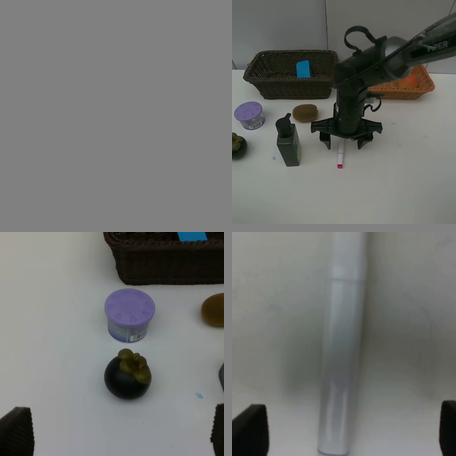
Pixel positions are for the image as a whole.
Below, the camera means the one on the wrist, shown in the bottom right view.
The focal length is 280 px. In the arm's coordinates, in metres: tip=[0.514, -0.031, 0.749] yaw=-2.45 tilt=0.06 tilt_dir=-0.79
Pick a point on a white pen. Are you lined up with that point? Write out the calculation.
White pen: at (341, 348)
Going straight down, the gripper lands at: (353, 393)
Error right in the picture ≈ -0.006 m
Error up in the picture ≈ 0.023 m
Picture right, in the arm's axes = (cos(yaw), sin(yaw)) = (cos(-2.45), sin(-2.45)) = (-0.770, -0.638)
Picture up, in the arm's axes = (-sin(yaw), cos(yaw)) = (0.638, -0.770)
Move = error right × picture right + error up × picture up = -0.006 × (-0.770, -0.638) + 0.023 × (0.638, -0.770) = (0.019, -0.014) m
Goal = tip + move = (0.514, -0.031) + (0.019, -0.014) = (0.533, -0.045) m
Distance to move = √(0.019² + (-0.014)²) = 0.024 m
Lined up (within 0.02 m)? 0.024 ≥ 0.02, so no
